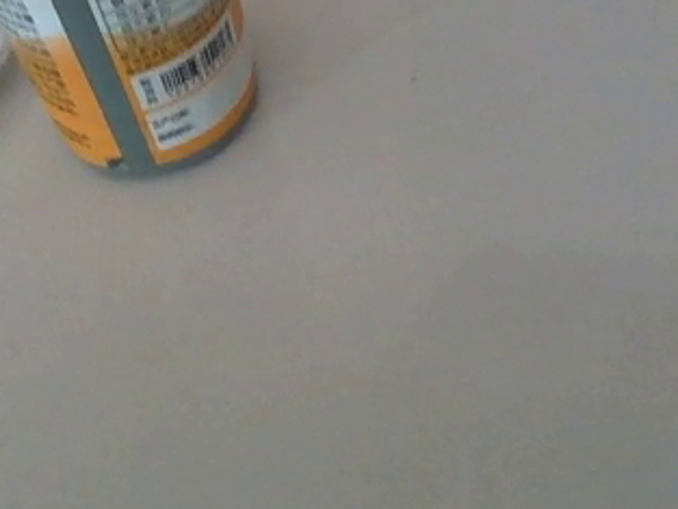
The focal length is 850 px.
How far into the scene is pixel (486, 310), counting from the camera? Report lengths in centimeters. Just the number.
17.8
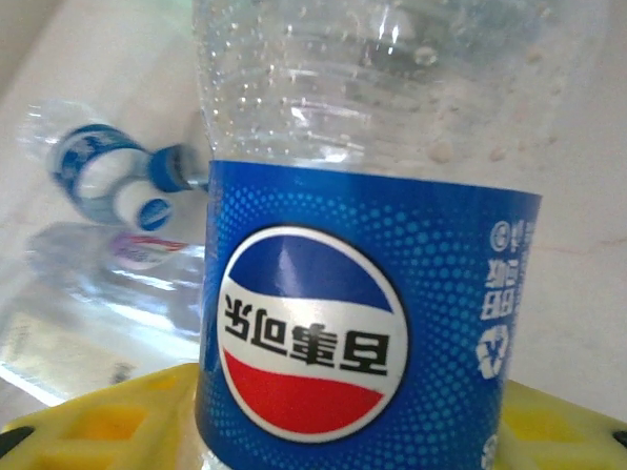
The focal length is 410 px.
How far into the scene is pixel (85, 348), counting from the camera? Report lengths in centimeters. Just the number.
23.3
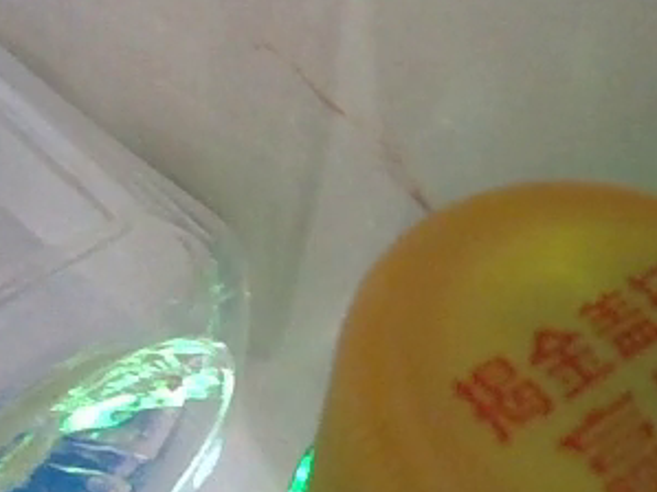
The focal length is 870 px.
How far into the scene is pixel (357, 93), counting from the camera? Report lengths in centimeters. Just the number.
9.0
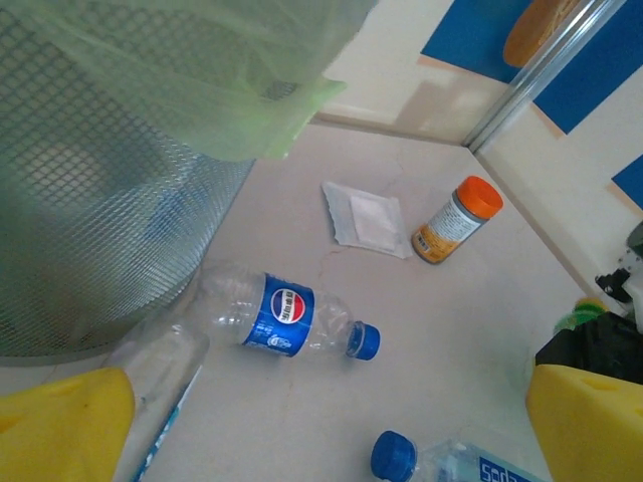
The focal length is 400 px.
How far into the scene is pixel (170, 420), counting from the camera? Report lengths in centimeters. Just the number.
21.6
